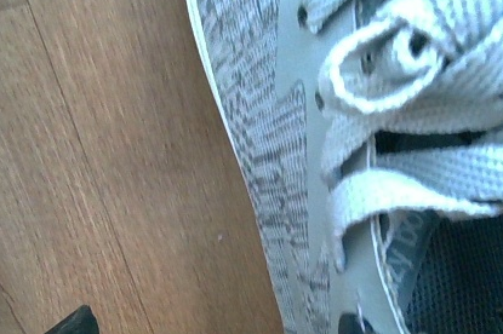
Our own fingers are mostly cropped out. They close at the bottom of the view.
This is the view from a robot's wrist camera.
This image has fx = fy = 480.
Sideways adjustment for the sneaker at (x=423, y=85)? Roughly 1.3 cm to the right.
